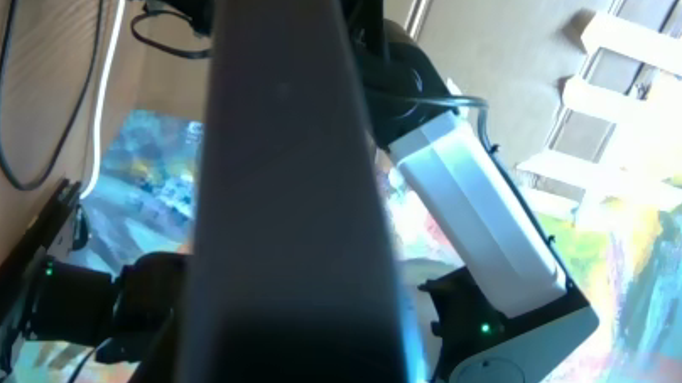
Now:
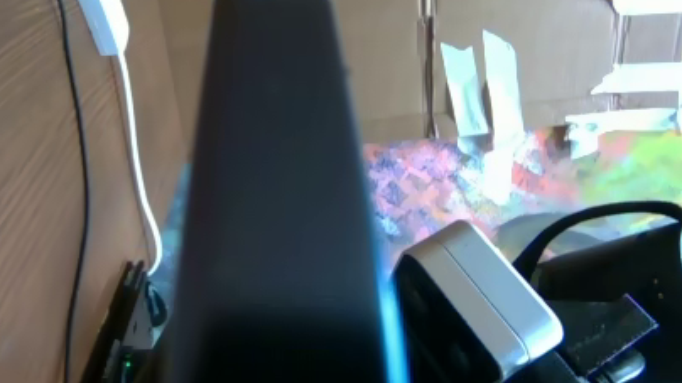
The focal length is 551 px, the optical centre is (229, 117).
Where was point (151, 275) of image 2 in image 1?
[82, 199]
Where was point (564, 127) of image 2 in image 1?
hidden
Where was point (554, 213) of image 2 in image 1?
[448, 264]
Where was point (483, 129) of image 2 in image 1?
hidden
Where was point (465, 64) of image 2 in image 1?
hidden
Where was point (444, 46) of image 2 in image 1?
hidden
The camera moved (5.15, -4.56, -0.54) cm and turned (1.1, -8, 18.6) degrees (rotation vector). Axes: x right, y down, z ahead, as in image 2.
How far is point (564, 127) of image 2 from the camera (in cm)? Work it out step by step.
Match in image 1: hidden, so can't triangulate
Depth ≈ 95.9 cm
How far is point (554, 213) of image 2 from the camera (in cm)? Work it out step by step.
Match in image 1: (448, 264)
Lens distortion: small
Corrected for the turn = (448, 264) rotated by (-1.1, 8, -18.6) degrees = (584, 190)
Shift in x = 584 − 554 = 30 px
Pixels from centre = 584 − 229 = 355 px
Depth = (focal length × move right − pixels from centre × move ahead) / shift = (551 × 5.15 − 355 × (-0.54)) / 30 = (2837.65 − (-191.7)) / 30 = 3029.35 / 30 = 101.0 cm
